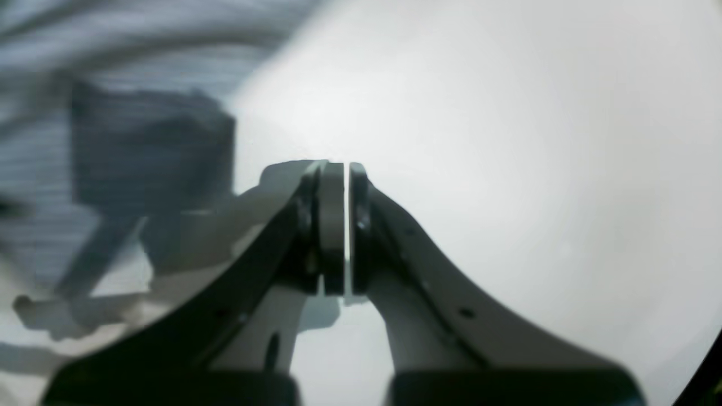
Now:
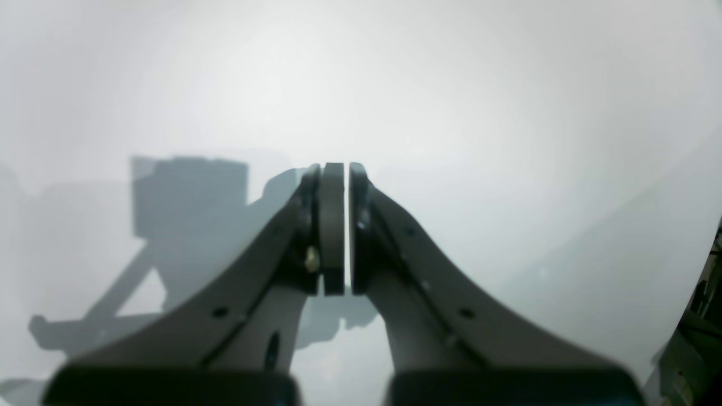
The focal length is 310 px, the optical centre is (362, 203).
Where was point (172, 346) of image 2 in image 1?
on the gripper
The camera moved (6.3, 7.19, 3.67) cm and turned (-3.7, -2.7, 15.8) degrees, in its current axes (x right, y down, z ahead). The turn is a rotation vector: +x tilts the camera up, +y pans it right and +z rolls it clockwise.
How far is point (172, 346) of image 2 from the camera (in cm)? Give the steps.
In image 1: it moves with the camera, so can't triangulate
Estimated depth ≈ 4.7 cm
